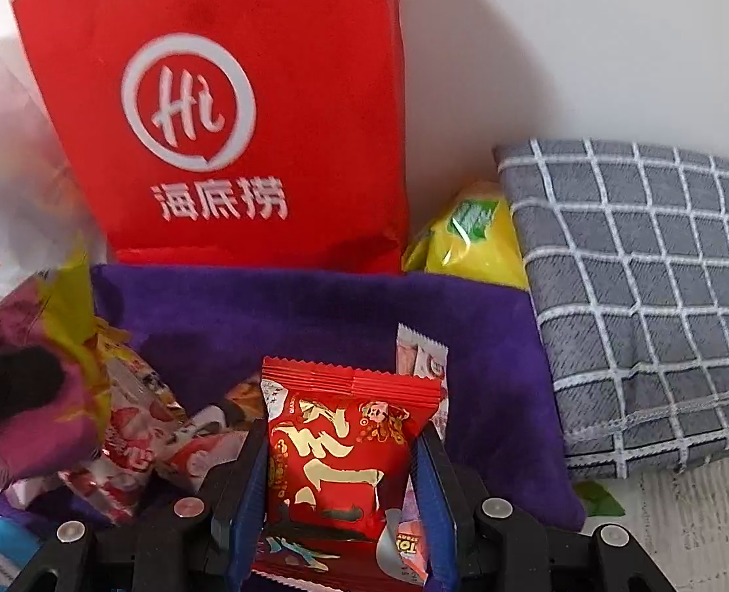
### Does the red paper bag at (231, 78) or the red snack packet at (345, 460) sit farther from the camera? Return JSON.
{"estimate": "red paper bag"}

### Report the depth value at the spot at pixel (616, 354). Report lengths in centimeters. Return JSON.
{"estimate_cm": 18.8}

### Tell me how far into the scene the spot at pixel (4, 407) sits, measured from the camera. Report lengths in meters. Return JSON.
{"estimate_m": 0.081}

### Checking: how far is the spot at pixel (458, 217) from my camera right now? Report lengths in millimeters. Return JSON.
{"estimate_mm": 263}

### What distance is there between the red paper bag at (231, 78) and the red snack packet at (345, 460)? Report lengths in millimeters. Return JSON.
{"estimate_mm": 181}

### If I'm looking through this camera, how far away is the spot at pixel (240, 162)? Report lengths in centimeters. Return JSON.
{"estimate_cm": 21.0}

